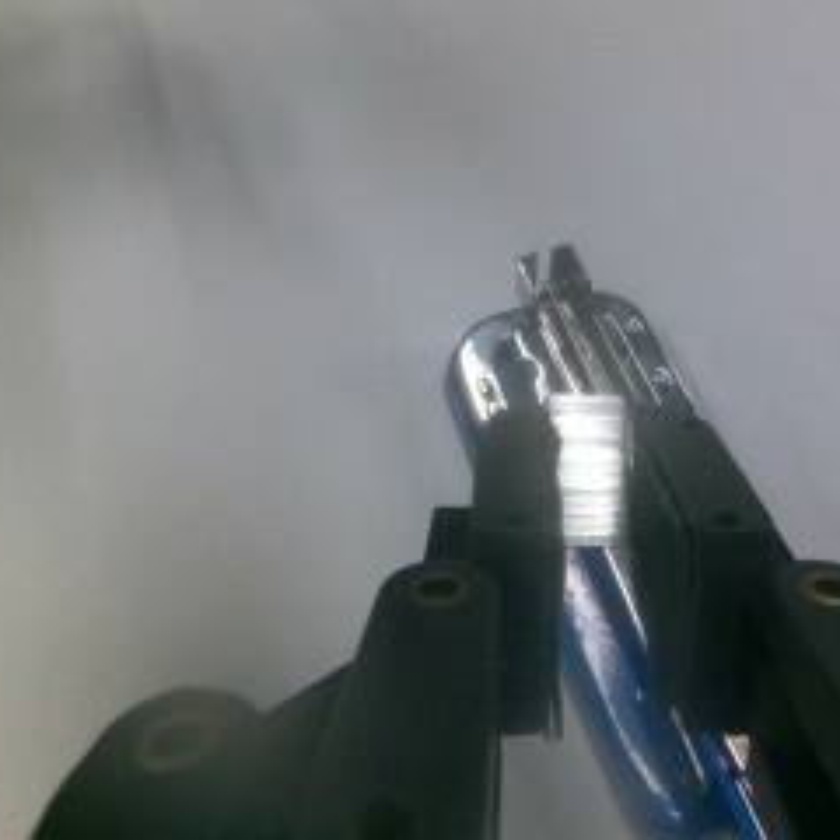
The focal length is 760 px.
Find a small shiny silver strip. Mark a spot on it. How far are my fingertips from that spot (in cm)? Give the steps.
Where the fingertips would meet: pixel (580, 463), depth ≈ 11.2 cm
Small shiny silver strip: pixel (586, 474), depth ≈ 9.6 cm
Forward = object depth − fingertip depth = 9.6 − 11.2 = -1.6 cm
Right of the fingertips ≈ -0.1 cm
Down from the fingertips ≈ 0.0 cm
Distance = √(forward² + right² + down²) = √((-1.6)² + (-0.1)² + 0.0²) = 1.6 cm
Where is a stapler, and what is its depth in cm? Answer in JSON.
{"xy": [551, 362], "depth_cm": 18.6}
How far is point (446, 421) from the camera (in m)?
0.207
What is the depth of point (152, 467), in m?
0.200
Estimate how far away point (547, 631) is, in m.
0.077
